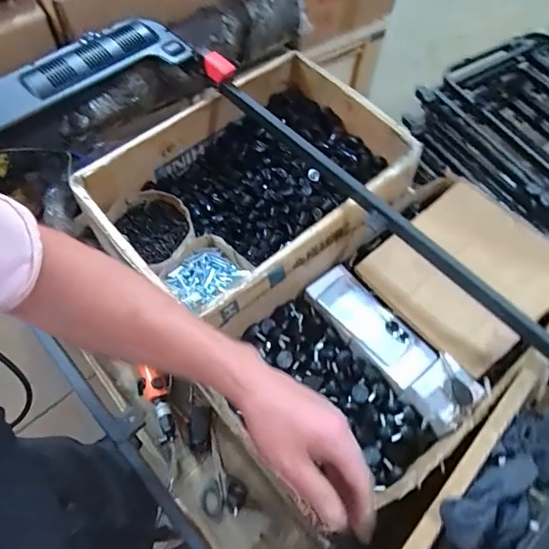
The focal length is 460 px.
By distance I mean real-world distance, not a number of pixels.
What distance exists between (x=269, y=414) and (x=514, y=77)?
1.739 meters

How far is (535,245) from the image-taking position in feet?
2.399

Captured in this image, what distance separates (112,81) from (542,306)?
2.675 feet

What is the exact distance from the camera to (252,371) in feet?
1.383

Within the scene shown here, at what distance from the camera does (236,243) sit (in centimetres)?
84.5

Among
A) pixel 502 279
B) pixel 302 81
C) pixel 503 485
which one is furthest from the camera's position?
pixel 302 81

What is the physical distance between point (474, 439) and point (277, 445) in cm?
33.3

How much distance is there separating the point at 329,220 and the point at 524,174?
3.160 feet

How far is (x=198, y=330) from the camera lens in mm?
431

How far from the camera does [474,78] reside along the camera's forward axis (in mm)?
1632

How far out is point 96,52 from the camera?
0.816 meters

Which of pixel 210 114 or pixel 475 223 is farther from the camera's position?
pixel 210 114

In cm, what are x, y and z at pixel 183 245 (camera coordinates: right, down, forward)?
(-15.4, -5.0, 78.3)

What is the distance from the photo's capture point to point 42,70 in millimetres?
790

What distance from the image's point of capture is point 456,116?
4.976 feet

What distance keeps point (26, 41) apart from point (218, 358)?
31.65 inches

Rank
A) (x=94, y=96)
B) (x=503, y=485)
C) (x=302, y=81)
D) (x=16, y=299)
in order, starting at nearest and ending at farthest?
1. (x=16, y=299)
2. (x=503, y=485)
3. (x=94, y=96)
4. (x=302, y=81)

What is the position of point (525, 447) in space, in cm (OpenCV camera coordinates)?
(31.3, 21.6, 57.8)

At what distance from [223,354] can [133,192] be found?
21.02 inches

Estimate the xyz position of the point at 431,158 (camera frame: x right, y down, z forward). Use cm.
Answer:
(53.8, -39.8, 159.8)

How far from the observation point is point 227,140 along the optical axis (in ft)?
3.136

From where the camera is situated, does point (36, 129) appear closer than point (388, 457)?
No

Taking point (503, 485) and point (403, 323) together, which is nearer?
point (503, 485)
